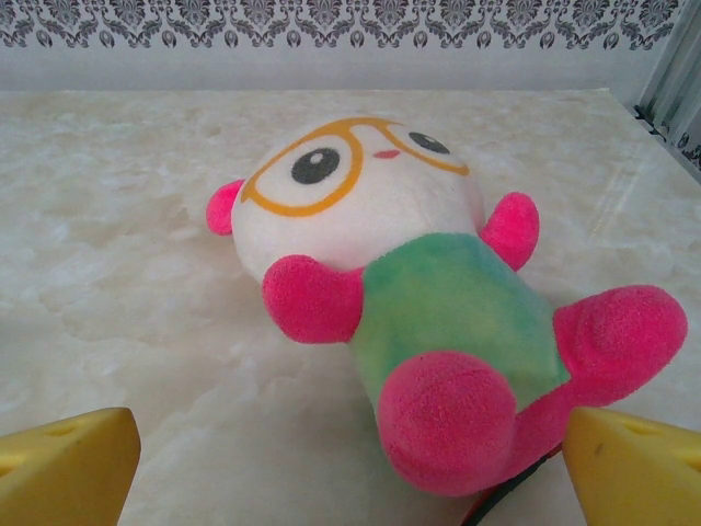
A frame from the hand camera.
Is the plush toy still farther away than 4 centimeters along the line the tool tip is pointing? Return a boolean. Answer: true
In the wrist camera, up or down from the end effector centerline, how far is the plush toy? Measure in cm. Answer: up by 1.0
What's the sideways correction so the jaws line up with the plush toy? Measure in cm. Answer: right by 0.5
